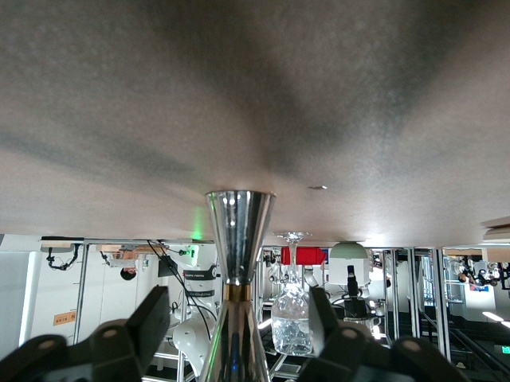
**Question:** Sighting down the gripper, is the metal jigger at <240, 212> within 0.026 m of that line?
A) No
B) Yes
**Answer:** A)

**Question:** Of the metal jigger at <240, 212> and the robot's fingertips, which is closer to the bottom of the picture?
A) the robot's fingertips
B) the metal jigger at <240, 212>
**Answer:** A)

